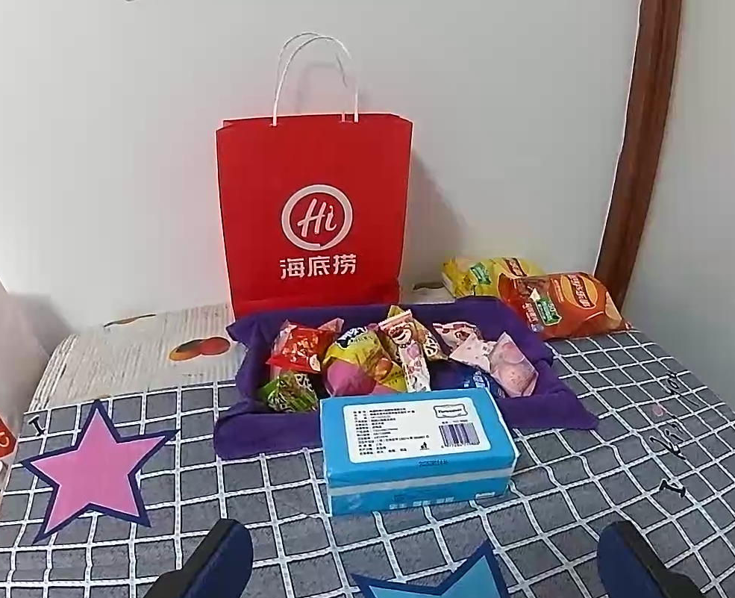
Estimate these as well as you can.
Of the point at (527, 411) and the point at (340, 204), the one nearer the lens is the point at (527, 411).
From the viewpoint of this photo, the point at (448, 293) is 72.2 cm away.
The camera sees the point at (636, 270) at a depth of 79.5 cm.
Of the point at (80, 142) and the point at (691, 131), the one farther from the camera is the point at (691, 131).
